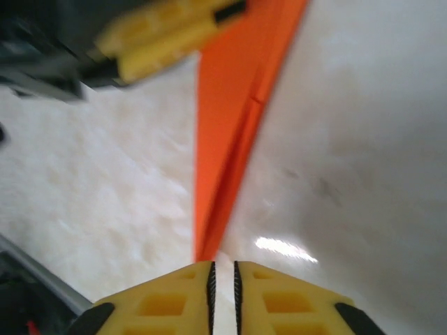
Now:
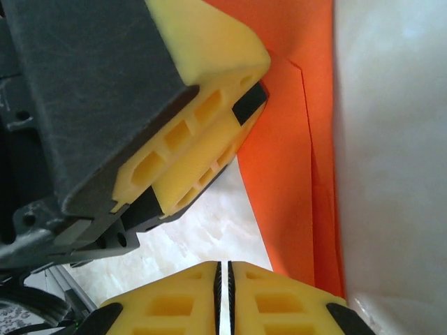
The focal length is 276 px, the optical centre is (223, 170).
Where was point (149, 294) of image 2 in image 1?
on the gripper
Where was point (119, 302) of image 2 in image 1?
on the gripper
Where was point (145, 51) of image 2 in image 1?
out of view
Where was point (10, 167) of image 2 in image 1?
out of view
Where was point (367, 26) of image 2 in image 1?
out of view
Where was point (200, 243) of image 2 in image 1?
[164, 155]
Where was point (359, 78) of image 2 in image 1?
out of view
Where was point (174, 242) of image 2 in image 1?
[136, 161]
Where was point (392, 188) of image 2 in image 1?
[346, 58]
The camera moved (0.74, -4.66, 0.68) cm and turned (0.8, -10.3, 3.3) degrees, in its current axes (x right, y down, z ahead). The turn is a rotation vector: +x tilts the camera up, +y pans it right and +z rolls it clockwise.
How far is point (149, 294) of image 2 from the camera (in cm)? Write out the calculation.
Match in image 1: it moves with the camera, so can't triangulate
Estimated depth ≈ 6.8 cm
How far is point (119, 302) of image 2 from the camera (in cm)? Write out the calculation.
Match in image 1: it moves with the camera, so can't triangulate
Estimated depth ≈ 6.4 cm
